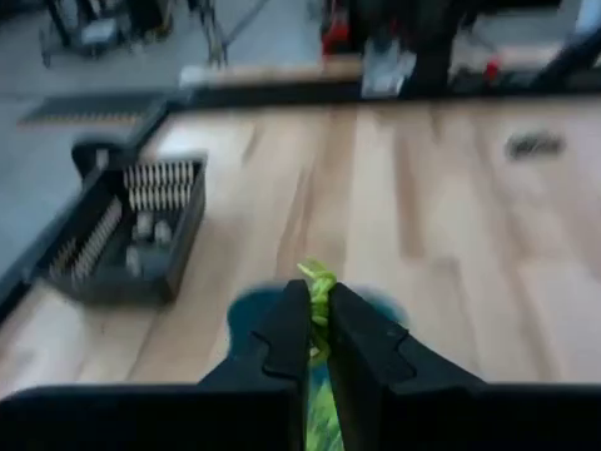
is the camera less than 20cm away from the point at (195,244)
Answer in JSON.
Answer:
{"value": false}
is the camera less than 20cm away from the point at (594,48)
Answer in JSON.
Answer:
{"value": false}
is the camera less than 120cm away from the point at (0,155)
Answer in JSON.
Answer:
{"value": false}
is the camera less than 9cm away from the point at (380,392)
Answer in JSON.
Answer:
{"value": true}
is the camera less than 56cm away from the point at (592,232)
Answer in JSON.
Answer:
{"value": true}
is the camera less than 86cm away from the point at (529,171)
Answer in JSON.
Answer:
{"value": true}
What's the as-the-crow-flies distance from the point at (592,232) to the point at (195,244) (cm)? No need to be exact. Answer in JSON.
Answer:
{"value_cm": 33}
